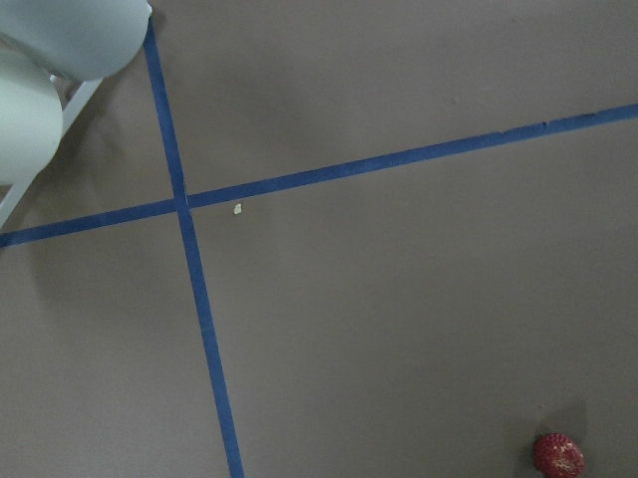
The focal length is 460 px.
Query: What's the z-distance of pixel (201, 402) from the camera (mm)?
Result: 334mm.
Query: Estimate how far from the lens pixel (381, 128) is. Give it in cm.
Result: 32.9cm.
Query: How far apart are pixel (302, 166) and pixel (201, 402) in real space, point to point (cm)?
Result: 18.5cm.
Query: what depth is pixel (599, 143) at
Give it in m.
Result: 0.326m.
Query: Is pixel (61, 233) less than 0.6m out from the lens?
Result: Yes.
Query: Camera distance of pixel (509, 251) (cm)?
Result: 32.9cm.
